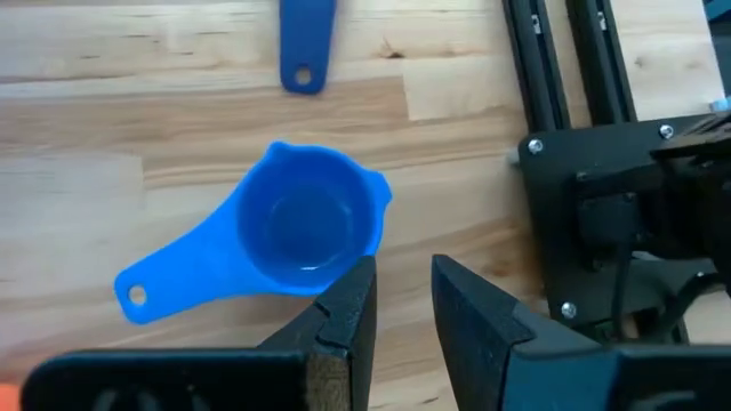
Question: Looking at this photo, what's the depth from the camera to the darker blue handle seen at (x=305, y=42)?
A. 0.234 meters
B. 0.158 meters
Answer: A

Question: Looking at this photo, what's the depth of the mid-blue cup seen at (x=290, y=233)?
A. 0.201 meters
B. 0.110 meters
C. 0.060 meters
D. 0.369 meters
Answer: A

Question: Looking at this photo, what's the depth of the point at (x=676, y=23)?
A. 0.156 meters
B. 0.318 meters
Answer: B

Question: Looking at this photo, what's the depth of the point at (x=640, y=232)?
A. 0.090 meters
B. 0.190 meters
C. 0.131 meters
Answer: B

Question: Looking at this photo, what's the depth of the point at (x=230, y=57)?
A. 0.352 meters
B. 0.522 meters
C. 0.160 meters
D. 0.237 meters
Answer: D

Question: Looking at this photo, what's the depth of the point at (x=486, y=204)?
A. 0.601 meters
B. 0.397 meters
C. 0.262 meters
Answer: C

